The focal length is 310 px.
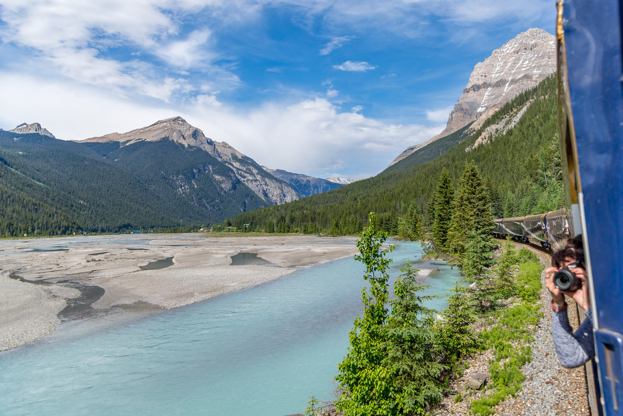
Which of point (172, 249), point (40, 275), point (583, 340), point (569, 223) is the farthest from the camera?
point (172, 249)

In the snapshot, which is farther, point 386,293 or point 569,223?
point 386,293

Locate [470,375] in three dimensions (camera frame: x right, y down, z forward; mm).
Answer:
(4994, 5269, 9703)

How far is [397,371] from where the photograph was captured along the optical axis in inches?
333

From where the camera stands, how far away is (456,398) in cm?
862

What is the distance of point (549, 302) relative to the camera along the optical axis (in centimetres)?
1322

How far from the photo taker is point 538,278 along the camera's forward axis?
17.0m

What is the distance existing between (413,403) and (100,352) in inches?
588

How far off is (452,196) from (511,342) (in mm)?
36703

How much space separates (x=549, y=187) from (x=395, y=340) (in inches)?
2846

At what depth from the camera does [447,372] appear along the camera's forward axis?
10227 millimetres

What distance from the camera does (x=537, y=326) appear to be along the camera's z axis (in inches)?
440

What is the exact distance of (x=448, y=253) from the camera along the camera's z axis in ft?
125

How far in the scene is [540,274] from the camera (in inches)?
699

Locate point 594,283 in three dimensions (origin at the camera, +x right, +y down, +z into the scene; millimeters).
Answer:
(1610, 431, 1756)

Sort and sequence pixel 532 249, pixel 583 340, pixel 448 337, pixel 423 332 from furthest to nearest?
pixel 532 249 → pixel 448 337 → pixel 423 332 → pixel 583 340

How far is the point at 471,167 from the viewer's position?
4156 centimetres

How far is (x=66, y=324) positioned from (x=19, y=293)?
11.6m

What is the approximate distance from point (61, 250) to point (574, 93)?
91391 millimetres

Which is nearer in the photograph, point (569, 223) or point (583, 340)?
point (583, 340)

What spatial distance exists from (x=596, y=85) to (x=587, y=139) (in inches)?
11.6

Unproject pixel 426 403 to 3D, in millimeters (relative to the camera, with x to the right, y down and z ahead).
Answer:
(3066, 5211, 8219)

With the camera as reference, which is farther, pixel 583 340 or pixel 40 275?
pixel 40 275
